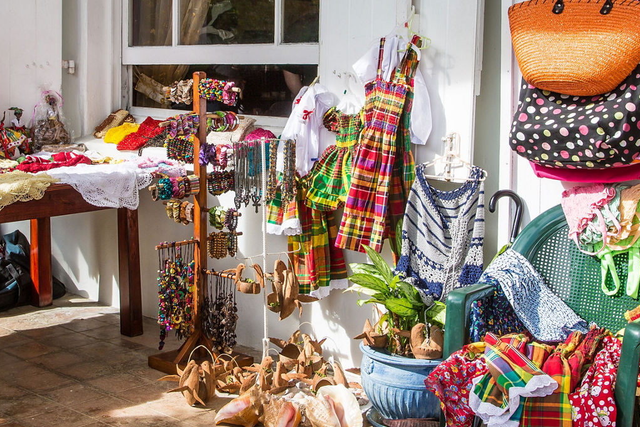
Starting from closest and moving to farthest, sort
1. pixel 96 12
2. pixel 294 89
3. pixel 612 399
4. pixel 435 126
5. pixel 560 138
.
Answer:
pixel 612 399 < pixel 560 138 < pixel 435 126 < pixel 294 89 < pixel 96 12

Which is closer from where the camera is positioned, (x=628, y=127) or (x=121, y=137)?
(x=628, y=127)

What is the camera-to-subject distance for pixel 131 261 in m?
4.49

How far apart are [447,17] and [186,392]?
2105mm

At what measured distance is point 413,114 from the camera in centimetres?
346

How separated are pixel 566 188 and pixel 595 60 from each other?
0.59 metres

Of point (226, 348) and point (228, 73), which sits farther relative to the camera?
point (228, 73)

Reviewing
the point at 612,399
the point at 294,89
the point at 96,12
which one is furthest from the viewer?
the point at 96,12

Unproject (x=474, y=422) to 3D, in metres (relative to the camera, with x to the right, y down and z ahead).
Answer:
(0.54, 0.73, 2.67)

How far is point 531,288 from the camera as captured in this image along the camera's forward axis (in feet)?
9.21

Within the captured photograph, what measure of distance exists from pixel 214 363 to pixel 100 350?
87cm

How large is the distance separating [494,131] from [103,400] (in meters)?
2.23

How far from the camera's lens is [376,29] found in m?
3.67

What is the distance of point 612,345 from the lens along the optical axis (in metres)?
2.39

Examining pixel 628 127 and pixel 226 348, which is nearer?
pixel 628 127

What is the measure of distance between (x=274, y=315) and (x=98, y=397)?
1.12 metres

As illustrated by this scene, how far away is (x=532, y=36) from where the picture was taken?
9.23ft

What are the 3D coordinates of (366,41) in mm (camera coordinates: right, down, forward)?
(231, -851, 3712)

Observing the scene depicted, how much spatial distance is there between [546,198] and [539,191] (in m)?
0.04

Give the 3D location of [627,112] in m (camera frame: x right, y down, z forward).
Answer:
(1.05, -0.35, 2.59)

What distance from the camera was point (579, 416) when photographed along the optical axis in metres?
2.27

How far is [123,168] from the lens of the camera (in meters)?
4.08

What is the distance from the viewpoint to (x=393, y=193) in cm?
354
